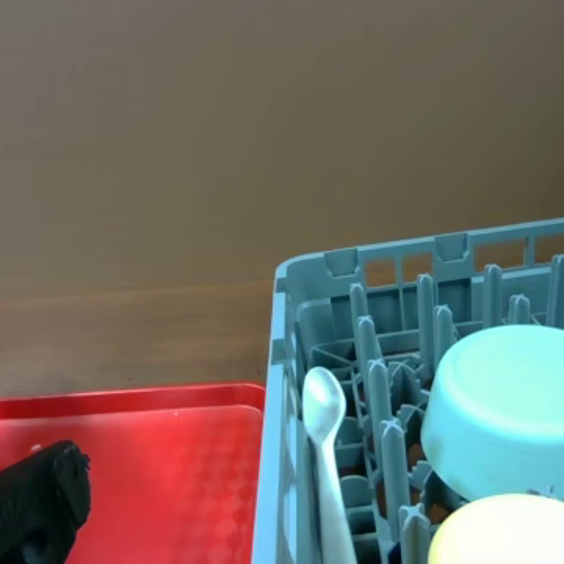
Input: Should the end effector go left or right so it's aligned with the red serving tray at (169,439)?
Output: left
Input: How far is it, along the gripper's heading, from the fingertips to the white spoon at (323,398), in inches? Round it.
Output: 8
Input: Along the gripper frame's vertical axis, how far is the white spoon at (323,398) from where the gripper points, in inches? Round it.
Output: down: 5
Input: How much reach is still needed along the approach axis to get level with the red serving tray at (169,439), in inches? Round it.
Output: 9
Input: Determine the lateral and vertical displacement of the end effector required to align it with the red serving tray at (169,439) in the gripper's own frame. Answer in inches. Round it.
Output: left: 5, down: 8
